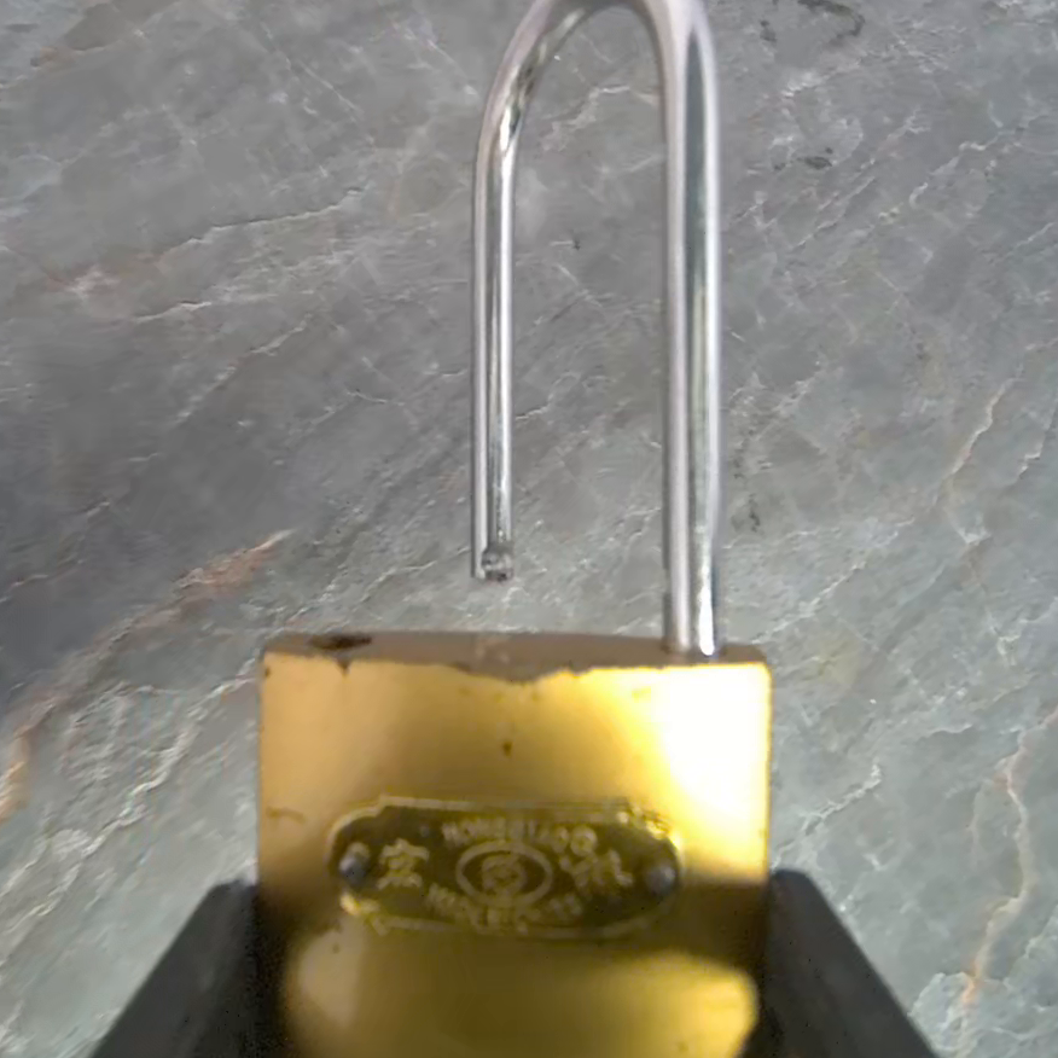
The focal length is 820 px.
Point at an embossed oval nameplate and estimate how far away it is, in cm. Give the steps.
Location: (553, 870)
Opposite edges: (331, 866), (679, 872)
Size in the image = sqrt((679 - 331)**2 + (872 - 866)**2) = 348 px
Actual size ~ 3.7 cm
Depth = focal length * actual size / size in the image = 820 * 3.7 / 348 = 8.7 cm
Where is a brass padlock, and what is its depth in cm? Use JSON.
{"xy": [513, 795], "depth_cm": 8.5}
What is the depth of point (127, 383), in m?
0.266
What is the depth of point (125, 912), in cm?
23.3
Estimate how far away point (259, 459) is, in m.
0.267
